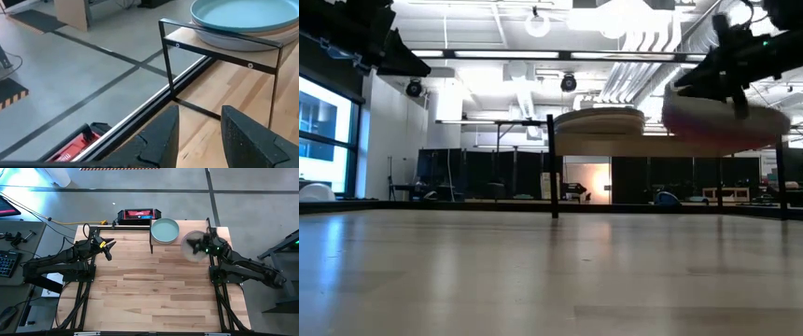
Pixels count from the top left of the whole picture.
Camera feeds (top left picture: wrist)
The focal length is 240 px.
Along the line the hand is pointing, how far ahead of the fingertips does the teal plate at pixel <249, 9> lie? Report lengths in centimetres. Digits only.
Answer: 33.4
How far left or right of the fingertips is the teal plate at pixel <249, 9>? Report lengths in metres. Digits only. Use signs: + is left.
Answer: -0.109
